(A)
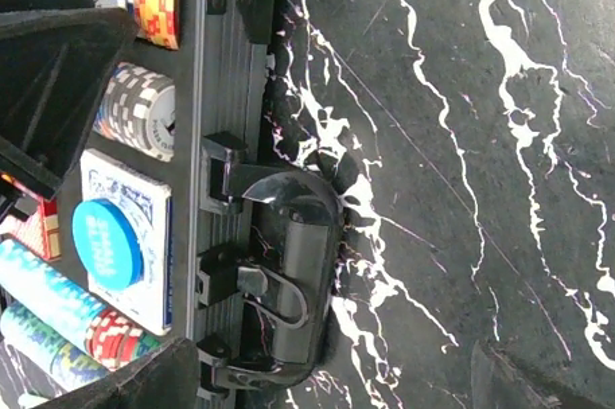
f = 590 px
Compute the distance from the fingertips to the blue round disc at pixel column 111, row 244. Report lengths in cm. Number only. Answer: 19.5
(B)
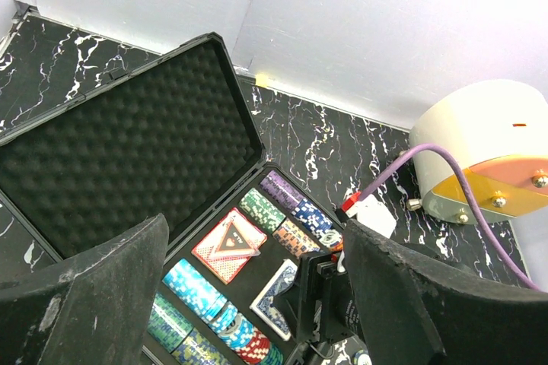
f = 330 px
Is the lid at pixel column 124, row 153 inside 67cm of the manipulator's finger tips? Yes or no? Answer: yes
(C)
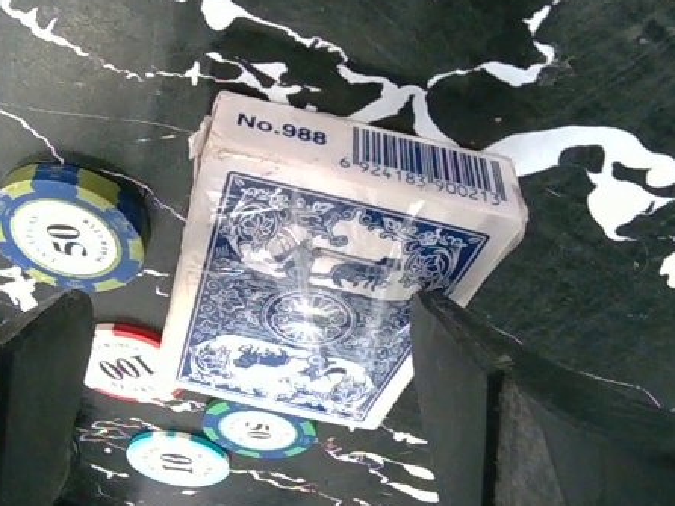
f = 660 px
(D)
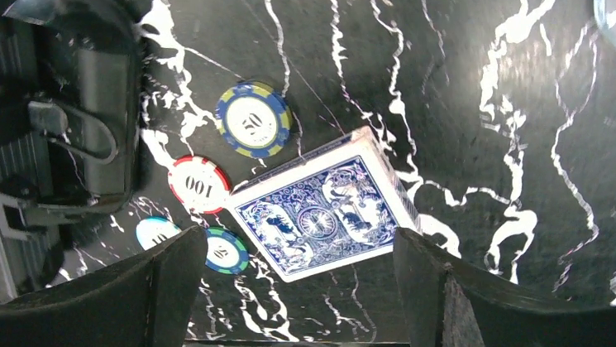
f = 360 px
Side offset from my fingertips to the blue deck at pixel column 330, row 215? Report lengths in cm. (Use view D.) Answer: right 1.6
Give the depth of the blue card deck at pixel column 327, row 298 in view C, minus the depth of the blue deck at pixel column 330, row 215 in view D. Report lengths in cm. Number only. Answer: -3.8
